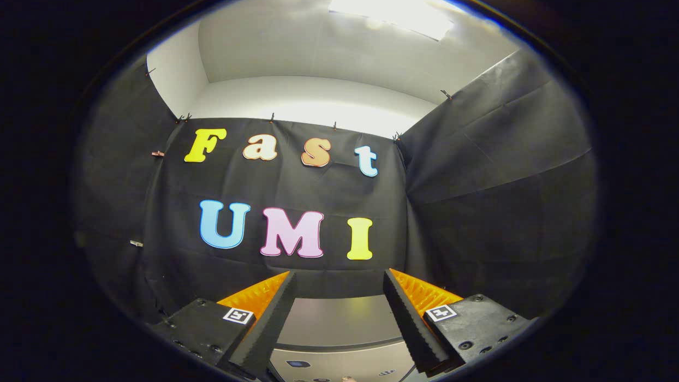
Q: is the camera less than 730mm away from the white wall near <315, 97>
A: Nope.
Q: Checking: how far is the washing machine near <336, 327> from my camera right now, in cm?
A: I'd say 27.7cm.
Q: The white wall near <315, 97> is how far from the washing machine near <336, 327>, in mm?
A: Somewhere around 1962mm.
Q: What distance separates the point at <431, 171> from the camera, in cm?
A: Depth: 103.1cm.
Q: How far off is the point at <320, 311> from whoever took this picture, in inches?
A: It's 14.0in away.
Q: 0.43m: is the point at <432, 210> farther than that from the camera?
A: Yep.
